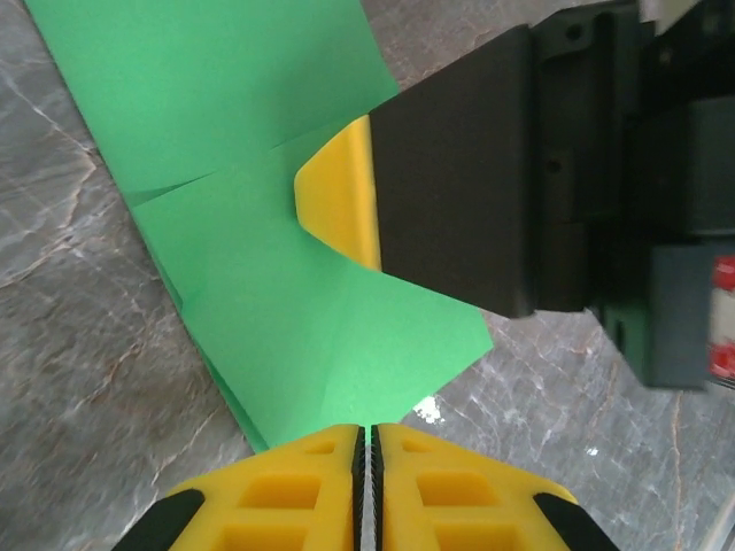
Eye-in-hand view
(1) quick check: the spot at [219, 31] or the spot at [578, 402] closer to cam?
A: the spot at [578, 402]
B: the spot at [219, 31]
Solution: B: the spot at [219, 31]
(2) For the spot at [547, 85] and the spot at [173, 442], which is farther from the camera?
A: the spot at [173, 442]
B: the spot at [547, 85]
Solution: A: the spot at [173, 442]
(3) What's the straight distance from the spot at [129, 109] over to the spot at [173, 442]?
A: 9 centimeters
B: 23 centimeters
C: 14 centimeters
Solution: A: 9 centimeters
